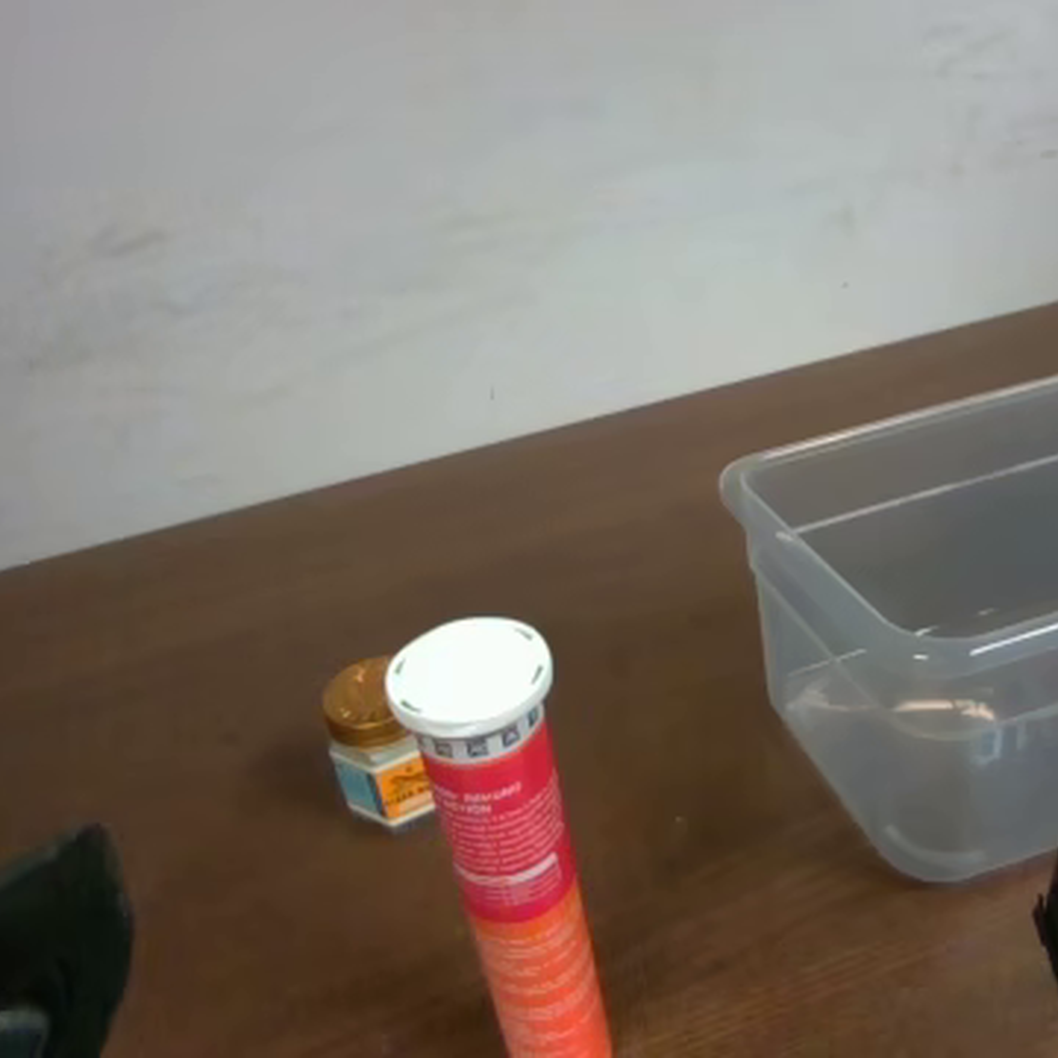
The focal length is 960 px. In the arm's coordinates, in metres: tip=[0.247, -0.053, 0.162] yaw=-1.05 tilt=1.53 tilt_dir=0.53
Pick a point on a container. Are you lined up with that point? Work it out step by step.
Container: pixel (1053, 674)
Going straight down, the gripper lands: below the image
Error right in the image ≈ 0.106 m
Error up in the image ≈ 0.128 m
Image right, in the arm's axes = (cos(yaw), sin(yaw)) = (cos(-1.05), sin(-1.05)) = (0.498, -0.867)
Image up, in the arm's axes = (-sin(yaw), cos(yaw)) = (0.867, 0.498)
Move = error right · image right + error up · image up = 0.106 · (0.498, -0.867) + 0.128 · (0.867, 0.498) = (0.164, -0.028) m
Target = tip + move = (0.247, -0.053) + (0.164, -0.028) = (0.411, -0.081) m
Length of the move = √(0.164² + (-0.028)²) = 0.166 m
Lined up (within 0.02 m)? 0.166 ≥ 0.02, so no
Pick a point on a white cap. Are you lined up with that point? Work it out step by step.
White cap: pixel (471, 671)
Going straight down, the gripper lands: below the image
Error right in the image ≈ -0.028 m
Error up in the image ≈ 0.082 m
Image right, in the arm's axes = (cos(yaw), sin(yaw)) = (cos(-1.05), sin(-1.05)) = (0.498, -0.867)
Image up, in the arm's axes = (-sin(yaw), cos(yaw)) = (0.867, 0.498)
Move = error right · image right + error up · image up = -0.028 · (0.498, -0.867) + 0.082 · (0.867, 0.498) = (0.057, 0.065) m
Target = tip + move = (0.247, -0.053) + (0.057, 0.065) = (0.304, 0.012) m
Length of the move = √(0.057² + 0.065²) = 0.086 m
Lined up (within 0.02 m)? 0.086 ≥ 0.02, so no
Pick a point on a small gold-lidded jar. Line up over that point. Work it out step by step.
Small gold-lidded jar: pixel (374, 747)
Going straight down, the gripper lands: below the image
Error right in the image ≈ -0.096 m
Error up in the image ≈ 0.188 m
Image right, in the arm's axes = (cos(yaw), sin(yaw)) = (cos(-1.05), sin(-1.05)) = (0.498, -0.867)
Image up, in the arm's axes = (-sin(yaw), cos(yaw)) = (0.867, 0.498)
Move = error right · image right + error up · image up = -0.096 · (0.498, -0.867) + 0.188 · (0.867, 0.498) = (0.115, 0.177) m
Target = tip + move = (0.247, -0.053) + (0.115, 0.177) = (0.362, 0.124) m
Length of the move = √(0.115² + 0.177²) = 0.211 m
Already lined up (within 0.02 m)? 0.211 ≥ 0.02, so no
